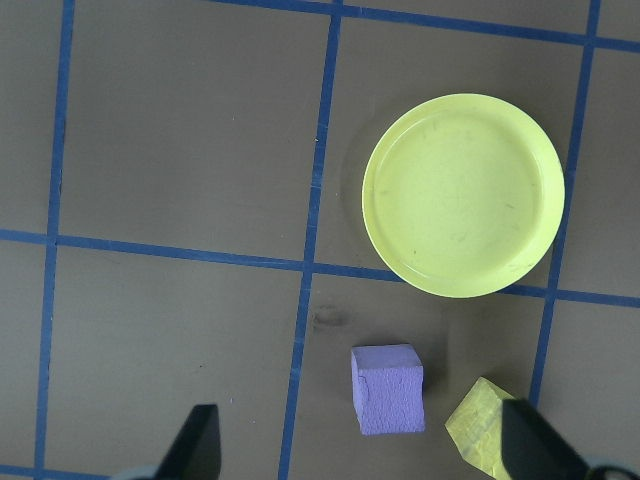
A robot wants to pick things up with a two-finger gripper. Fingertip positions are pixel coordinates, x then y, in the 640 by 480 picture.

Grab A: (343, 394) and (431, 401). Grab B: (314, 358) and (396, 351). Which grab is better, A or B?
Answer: A

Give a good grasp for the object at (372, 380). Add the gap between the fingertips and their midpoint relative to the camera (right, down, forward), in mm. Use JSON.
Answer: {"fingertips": [[346, 388], [427, 383]], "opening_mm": 74, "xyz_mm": [57, 133, 421]}

